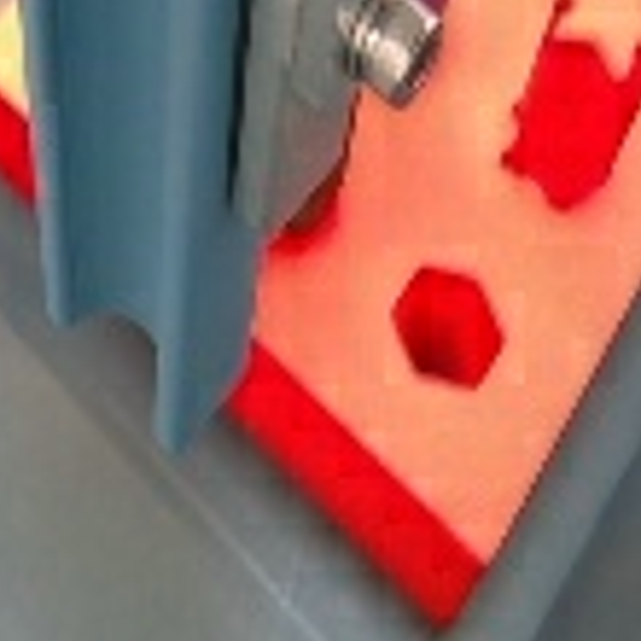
(1) How far into the scene is the spot at pixel x=603, y=136, counting from the camera?
Solution: Estimated at 31cm.
(2) Which is the far one, the spot at pixel x=288, y=241 or the spot at pixel x=136, y=2?
Solution: The spot at pixel x=288, y=241.
(3) In three-dimensional space, how far apart are the spot at pixel x=288, y=241 and the spot at pixel x=43, y=78?
Solution: It comes to 18cm.
(4) Which is nearer to us in this shot, the spot at pixel x=457, y=101 or the spot at pixel x=43, y=78?
Solution: The spot at pixel x=43, y=78 is the nearer one.
(5) What's the z-distance of the spot at pixel x=504, y=568 from the camera?
Solution: The camera is 33cm from the spot at pixel x=504, y=568.
(6) Less than 42cm from the camera: is that where the spot at pixel x=72, y=387 is? True or false?
Solution: true
(7) Now find how far the spot at pixel x=457, y=101 is from the spot at pixel x=504, y=568.
Solution: They're about 12cm apart.
